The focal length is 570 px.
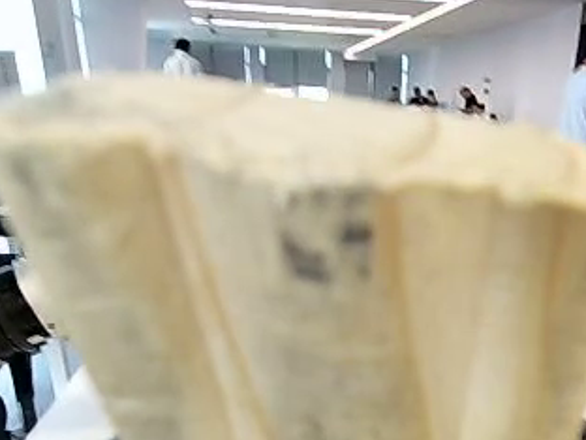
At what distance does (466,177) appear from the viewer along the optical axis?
48 mm

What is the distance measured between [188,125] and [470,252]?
0.027 m

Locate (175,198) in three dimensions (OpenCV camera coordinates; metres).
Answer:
(-0.010, -0.002, 0.052)

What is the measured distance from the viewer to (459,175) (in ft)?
0.158

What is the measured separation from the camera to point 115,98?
0.186 feet

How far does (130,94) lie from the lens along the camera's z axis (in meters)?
0.058

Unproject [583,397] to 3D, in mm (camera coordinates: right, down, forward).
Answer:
(29, 17, 52)

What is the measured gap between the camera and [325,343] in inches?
2.04

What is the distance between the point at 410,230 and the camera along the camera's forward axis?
0.049m

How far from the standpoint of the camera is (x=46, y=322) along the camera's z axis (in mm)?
398

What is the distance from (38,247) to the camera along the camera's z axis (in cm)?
5.5

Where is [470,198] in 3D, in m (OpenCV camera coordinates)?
(0.015, -0.002, 0.048)

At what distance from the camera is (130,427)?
5.7 cm
